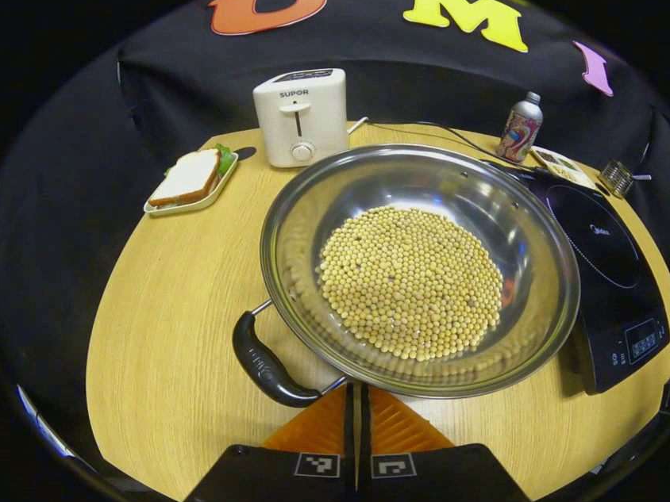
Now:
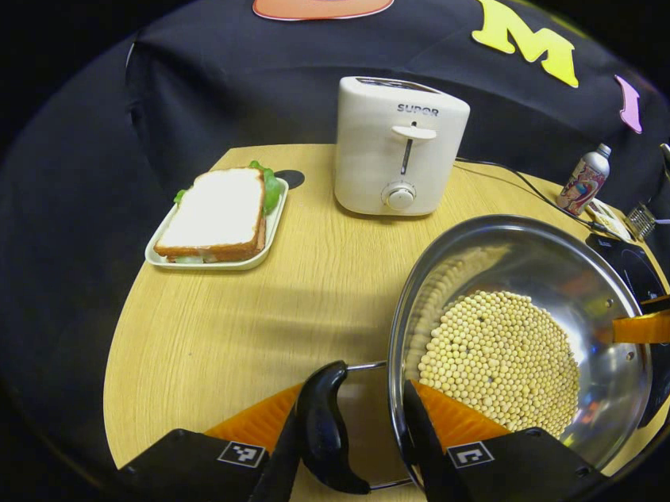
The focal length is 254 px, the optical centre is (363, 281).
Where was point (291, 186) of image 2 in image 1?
[243, 157]
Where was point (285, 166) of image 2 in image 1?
[245, 145]
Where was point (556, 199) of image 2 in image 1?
[494, 149]
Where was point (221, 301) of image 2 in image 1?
[185, 228]
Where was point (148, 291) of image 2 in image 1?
[143, 231]
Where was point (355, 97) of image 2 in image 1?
[256, 93]
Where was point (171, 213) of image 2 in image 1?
[162, 182]
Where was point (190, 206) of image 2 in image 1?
[173, 176]
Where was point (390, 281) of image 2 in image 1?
hidden
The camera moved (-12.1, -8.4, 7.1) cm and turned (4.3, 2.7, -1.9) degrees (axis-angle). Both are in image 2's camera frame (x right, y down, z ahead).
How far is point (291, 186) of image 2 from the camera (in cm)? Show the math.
Same point in image 1: (243, 157)
Lens distortion: too large to triangulate
Estimated depth: about 27.5 cm
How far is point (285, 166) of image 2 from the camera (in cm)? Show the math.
Same point in image 1: (245, 145)
Lens distortion: too large to triangulate
Estimated depth: about 30.4 cm
